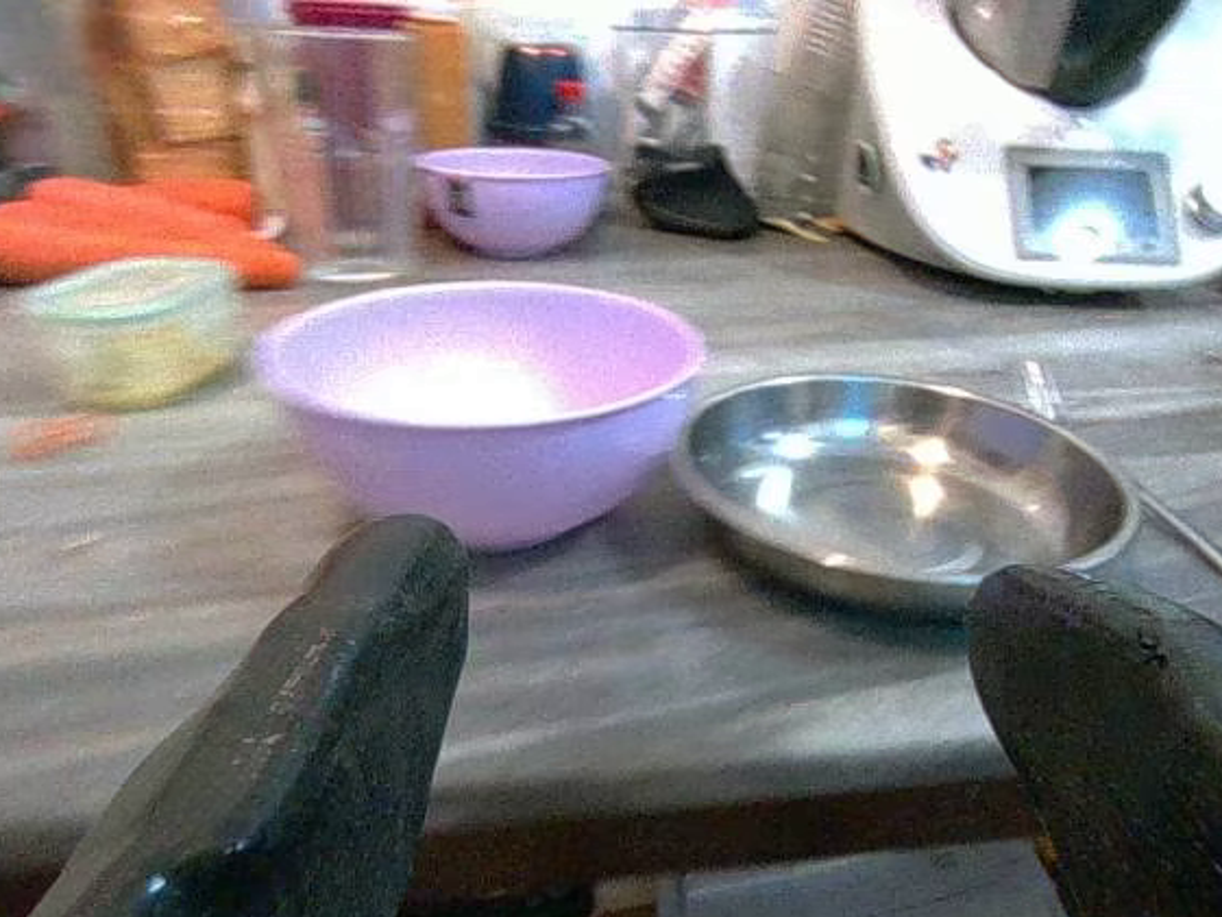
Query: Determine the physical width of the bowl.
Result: Roughly 0.120 meters.
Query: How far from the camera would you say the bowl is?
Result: Roughly 0.344 meters.
